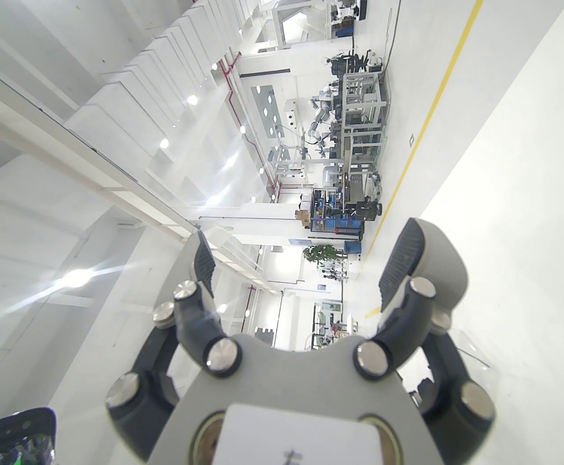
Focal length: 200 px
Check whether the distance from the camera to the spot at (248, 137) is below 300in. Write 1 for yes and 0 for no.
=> 0
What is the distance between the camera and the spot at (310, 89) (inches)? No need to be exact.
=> 412in
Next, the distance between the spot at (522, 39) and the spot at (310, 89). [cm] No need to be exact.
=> 1120cm
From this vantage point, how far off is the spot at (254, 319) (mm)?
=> 10772mm
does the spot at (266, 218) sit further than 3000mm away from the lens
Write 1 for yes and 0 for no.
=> 1
